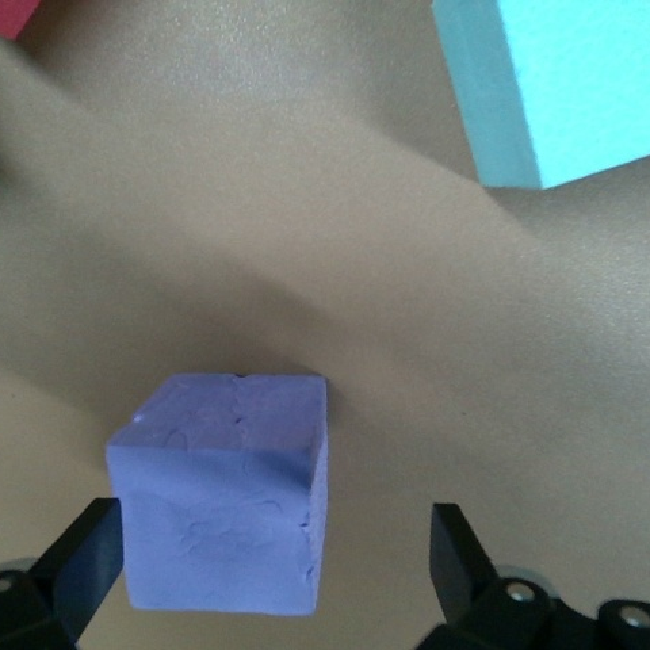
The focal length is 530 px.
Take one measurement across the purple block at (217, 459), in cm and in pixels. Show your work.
Real span ≈ 7.9 cm
Endpoints: (217, 375), (217, 610)
Apparent span = 610 − 375 = 235 px
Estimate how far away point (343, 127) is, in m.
0.18
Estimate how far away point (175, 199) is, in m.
0.19
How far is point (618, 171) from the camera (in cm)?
17.5
